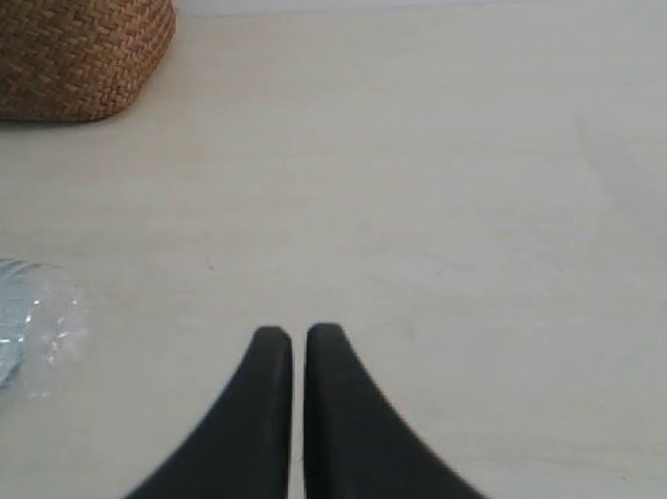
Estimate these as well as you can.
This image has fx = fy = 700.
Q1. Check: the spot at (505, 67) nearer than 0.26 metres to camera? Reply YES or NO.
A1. NO

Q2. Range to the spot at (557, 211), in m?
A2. 0.403 metres from the camera.

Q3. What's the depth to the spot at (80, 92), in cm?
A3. I'd say 49.8 centimetres.

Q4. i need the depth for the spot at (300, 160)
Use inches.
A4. Estimated at 18.2 inches.

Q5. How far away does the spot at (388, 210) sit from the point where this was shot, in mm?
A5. Estimated at 415 millimetres.

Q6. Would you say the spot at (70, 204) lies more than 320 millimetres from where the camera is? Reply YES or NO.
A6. YES

